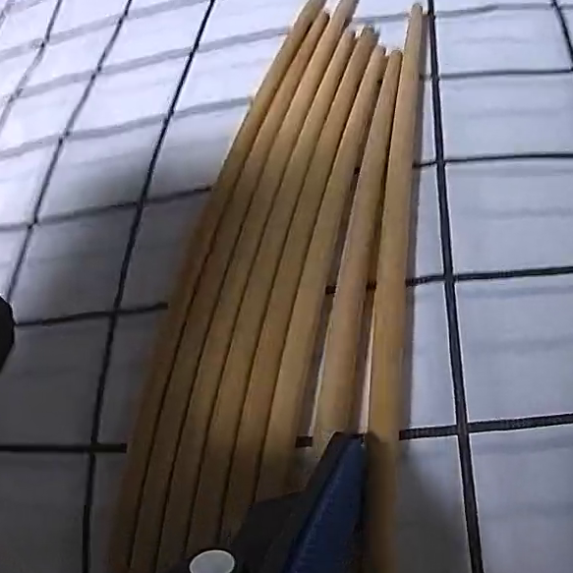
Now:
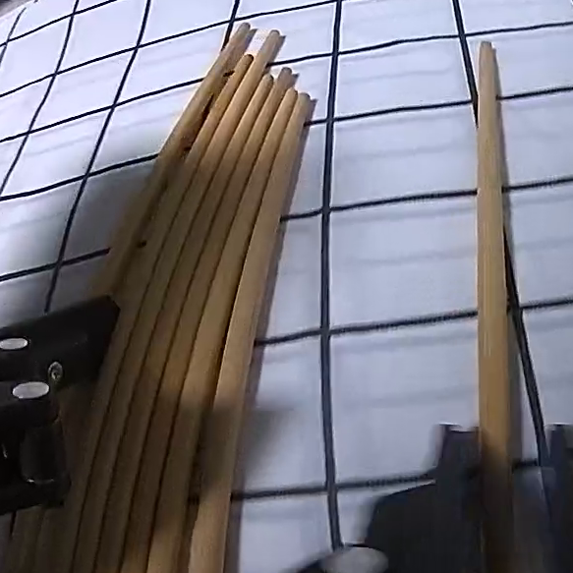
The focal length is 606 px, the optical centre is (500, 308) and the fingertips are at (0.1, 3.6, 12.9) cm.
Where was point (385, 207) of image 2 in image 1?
[492, 164]
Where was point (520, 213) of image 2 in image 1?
out of view
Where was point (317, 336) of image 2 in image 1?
[440, 281]
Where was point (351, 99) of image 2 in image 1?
[450, 59]
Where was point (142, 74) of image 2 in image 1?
[223, 20]
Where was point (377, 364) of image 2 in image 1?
[497, 311]
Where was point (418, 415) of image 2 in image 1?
[541, 361]
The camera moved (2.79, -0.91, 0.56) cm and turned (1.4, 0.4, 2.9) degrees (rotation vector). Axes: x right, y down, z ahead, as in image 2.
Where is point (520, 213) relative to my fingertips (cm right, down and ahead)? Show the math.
Match in image 1: out of view, so can't triangulate
Depth by eye ≈ 16.3 cm
Right of the camera = (x - centre x) × depth / focal length = (520 - 500) × 16.3 / 606 = 0.5 cm
Down from the camera = (y - centre y) × depth / focal length = (213 - 308) × 16.3 / 606 = -2.6 cm
From the fingertips = (right, down, depth) - fingertips = (0.5, -2.6, 16.3) - (0.1, 3.6, 12.9) = (0.4, -6.2, 3.4) cm
Between the fingers? no
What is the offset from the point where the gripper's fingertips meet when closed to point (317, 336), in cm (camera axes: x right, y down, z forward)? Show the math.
Match in image 1: (440, 281)
Lens distortion: small
Without the rotation = (440, 281) rotated by (-1.4, -0.4, -2.9) degrees = (435, 299)
Shift in x = 435 - 317 = 118 px
Pixels from centre = 435 - 500 = -65 px
Depth = (focal length × move right - pixels from centre × move ahead) / shift = (606 × 2.79 - (-65) × 0.56) / 118 = (1690.74 - (-36.4)) / 118 = 1727.14 / 118 = 14.6 cm
Right of the camera ≈ -4.6 cm
Down from the camera ≈ 0.7 cm
From the fingertips = (right, down, depth) - fingertips = (-4.6, 0.7, 14.6) - (0.1, 3.6, 12.9) = (-4.7, -2.9, 1.7) cm
Between the fingers? no
